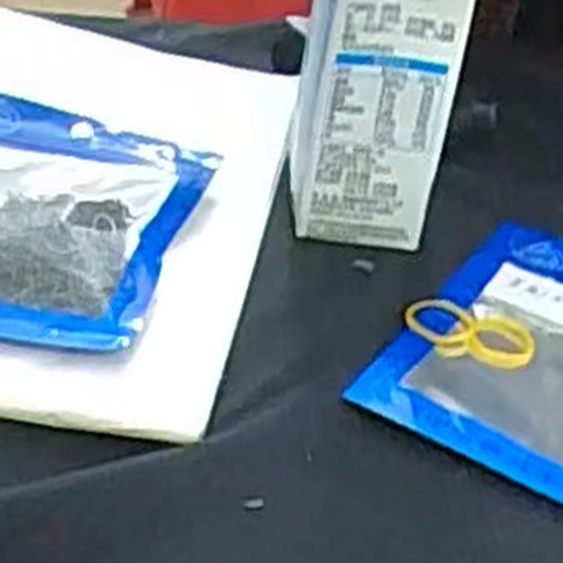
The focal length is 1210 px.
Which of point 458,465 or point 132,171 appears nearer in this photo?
point 458,465

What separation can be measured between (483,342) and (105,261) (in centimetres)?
11.3

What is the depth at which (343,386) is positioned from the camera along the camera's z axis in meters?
0.328

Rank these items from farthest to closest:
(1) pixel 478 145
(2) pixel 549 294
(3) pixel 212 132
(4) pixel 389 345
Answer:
(3) pixel 212 132 → (1) pixel 478 145 → (2) pixel 549 294 → (4) pixel 389 345

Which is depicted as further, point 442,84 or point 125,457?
point 442,84

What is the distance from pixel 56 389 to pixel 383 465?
0.084 meters

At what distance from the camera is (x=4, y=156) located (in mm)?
392

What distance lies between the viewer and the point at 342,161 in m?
0.386

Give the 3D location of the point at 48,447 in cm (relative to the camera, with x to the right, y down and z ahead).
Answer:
(-5.6, 4.0, 28.8)

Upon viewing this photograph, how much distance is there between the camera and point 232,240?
0.429 m

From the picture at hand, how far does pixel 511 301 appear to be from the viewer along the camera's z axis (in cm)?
38.5

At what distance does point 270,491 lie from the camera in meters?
0.288

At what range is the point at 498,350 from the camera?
36.0cm

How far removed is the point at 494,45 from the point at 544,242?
12.4cm

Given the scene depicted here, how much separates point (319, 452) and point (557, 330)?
0.350ft

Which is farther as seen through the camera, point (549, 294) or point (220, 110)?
point (220, 110)

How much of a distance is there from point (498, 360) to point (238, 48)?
0.224m

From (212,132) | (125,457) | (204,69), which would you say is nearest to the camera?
(125,457)

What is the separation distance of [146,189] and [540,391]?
0.137 metres

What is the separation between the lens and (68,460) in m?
0.282

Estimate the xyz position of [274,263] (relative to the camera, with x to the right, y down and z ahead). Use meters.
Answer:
(-0.002, -0.006, 0.383)

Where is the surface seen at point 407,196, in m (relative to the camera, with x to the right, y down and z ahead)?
(0.040, -0.027, 0.393)

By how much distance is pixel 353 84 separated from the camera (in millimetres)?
372
